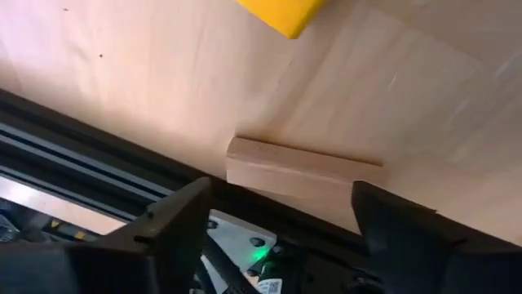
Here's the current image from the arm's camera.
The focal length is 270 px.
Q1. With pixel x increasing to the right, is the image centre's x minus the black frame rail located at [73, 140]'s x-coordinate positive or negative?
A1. positive

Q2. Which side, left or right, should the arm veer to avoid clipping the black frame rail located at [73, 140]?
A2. right

